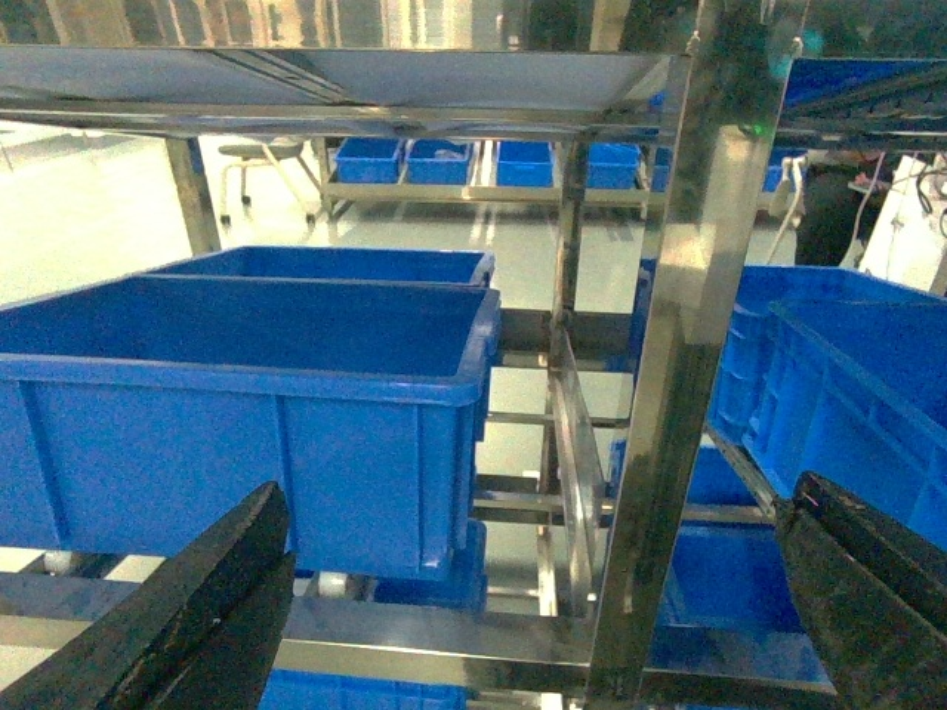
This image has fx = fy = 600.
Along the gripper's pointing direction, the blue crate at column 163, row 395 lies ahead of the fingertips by 27.8 cm.
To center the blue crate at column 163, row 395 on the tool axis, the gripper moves 23.6 cm to the left and 15.9 cm down.
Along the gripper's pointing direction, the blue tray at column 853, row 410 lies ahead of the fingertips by 29.5 cm.
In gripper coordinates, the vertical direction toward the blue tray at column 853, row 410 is down.
